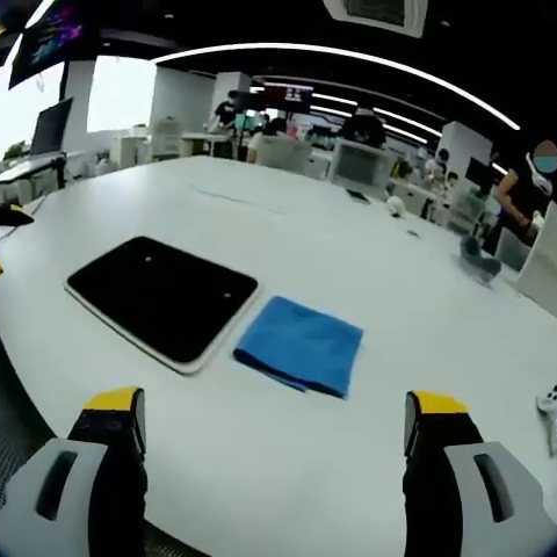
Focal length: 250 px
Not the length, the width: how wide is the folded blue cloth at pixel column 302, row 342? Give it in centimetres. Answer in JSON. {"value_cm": 11.1}
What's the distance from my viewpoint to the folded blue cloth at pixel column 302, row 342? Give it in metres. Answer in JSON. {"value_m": 0.234}
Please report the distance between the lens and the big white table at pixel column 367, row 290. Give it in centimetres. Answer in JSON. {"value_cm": 35.1}
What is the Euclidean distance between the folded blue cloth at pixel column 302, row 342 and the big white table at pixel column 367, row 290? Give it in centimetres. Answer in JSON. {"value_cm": 17.4}
